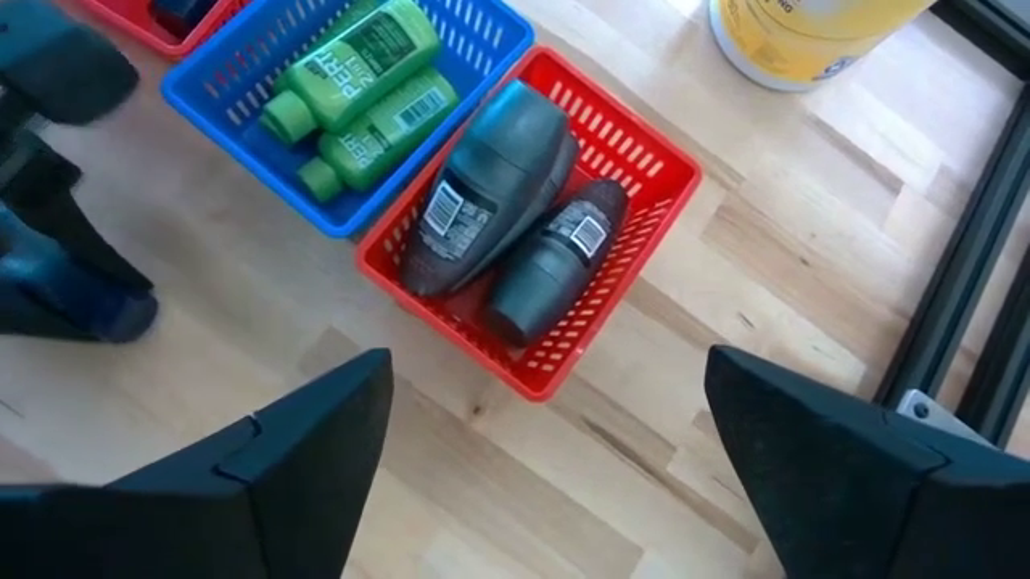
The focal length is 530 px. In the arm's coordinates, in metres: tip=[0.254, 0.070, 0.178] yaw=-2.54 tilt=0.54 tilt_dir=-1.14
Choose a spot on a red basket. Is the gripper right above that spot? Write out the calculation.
Red basket: pixel (631, 155)
Spot straight below the gripper: (505, 376)
Offset right in the picture ~ 0.073 m
Offset up in the picture ~ 0.124 m
Picture right, in the arm's axes = (cos(yaw), sin(yaw)) = (cos(-2.54), sin(-2.54)) = (-0.824, -0.566)
Picture up, in the arm's axes = (-sin(yaw), cos(yaw)) = (0.566, -0.824)
Move = offset right * picture right + offset up * picture up = 0.073 * (-0.824, -0.566) + 0.124 * (0.566, -0.824) = (0.010, -0.143) m
Goal = tip + move = (0.254, 0.070) + (0.010, -0.143) = (0.264, -0.073) m
Length of the move = sqrt(0.010**2 + (-0.143)**2) = 0.143 m
Lined up (within 0.02 m)? 0.143 >= 0.02, so no
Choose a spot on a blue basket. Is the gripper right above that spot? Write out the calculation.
Blue basket: pixel (216, 87)
Spot straight below the gripper: (505, 376)
Offset right in the picture ~ -0.147 m
Offset up in the picture ~ 0.143 m
Picture right, in the arm's axes = (cos(yaw), sin(yaw)) = (cos(-2.54), sin(-2.54)) = (-0.824, -0.566)
Picture up, in the arm's axes = (-sin(yaw), cos(yaw)) = (0.566, -0.824)
Move = offset right * picture right + offset up * picture up = -0.147 * (-0.824, -0.566) + 0.143 * (0.566, -0.824) = (0.202, -0.035) m
Goal = tip + move = (0.254, 0.070) + (0.202, -0.035) = (0.456, 0.035) m
Length of the move = sqrt(0.202**2 + (-0.035)**2) = 0.205 m
Lined up (within 0.02 m)? 0.205 >= 0.02, so no
